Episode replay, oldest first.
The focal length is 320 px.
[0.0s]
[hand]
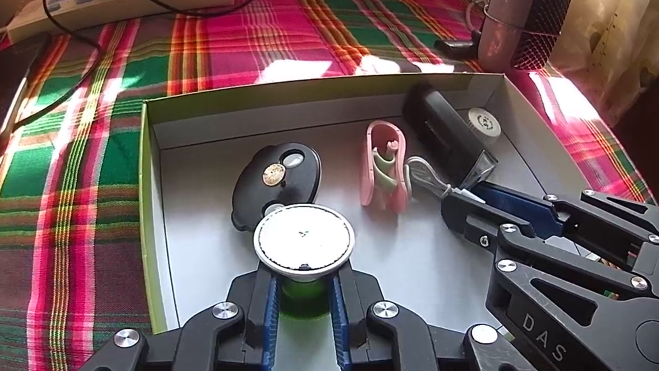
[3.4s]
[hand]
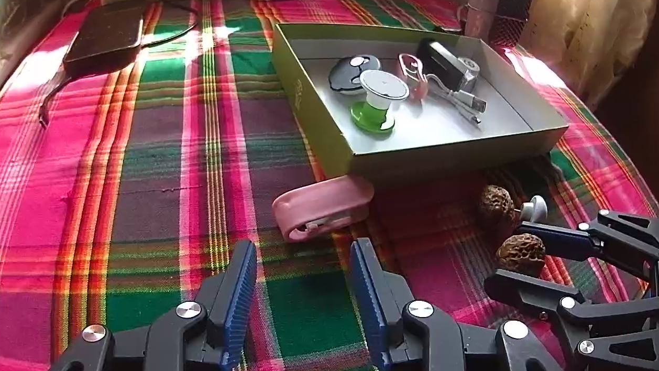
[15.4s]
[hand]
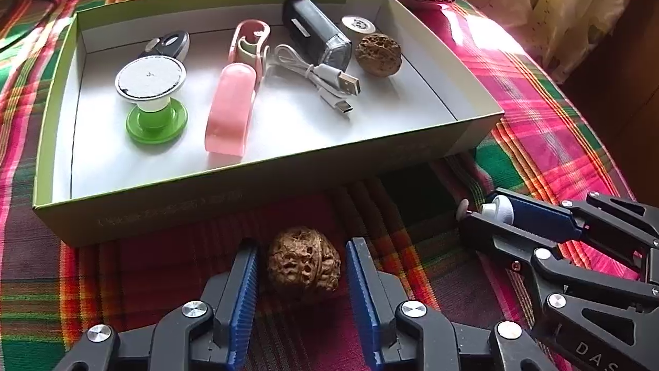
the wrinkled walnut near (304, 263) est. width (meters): 0.027
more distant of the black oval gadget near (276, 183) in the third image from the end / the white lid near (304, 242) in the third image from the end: black oval gadget
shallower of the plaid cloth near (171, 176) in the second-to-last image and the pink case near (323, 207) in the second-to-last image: pink case
